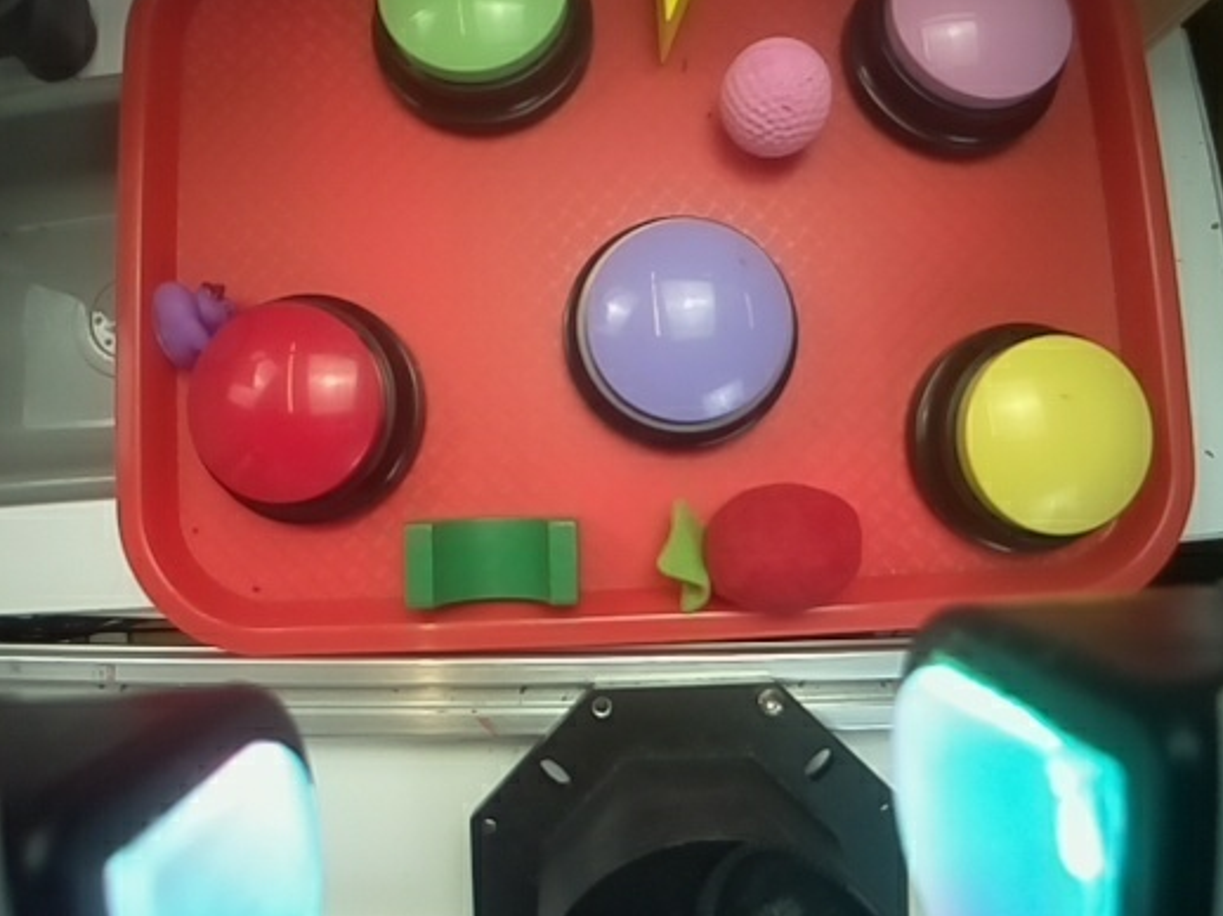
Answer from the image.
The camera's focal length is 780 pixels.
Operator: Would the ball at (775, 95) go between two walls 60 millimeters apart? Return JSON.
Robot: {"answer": true}
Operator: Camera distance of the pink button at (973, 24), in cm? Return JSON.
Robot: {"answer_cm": 27.6}
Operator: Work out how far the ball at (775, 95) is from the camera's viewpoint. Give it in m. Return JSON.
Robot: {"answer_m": 0.274}
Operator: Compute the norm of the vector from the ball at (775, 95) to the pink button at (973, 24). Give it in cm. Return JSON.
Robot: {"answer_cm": 8.1}
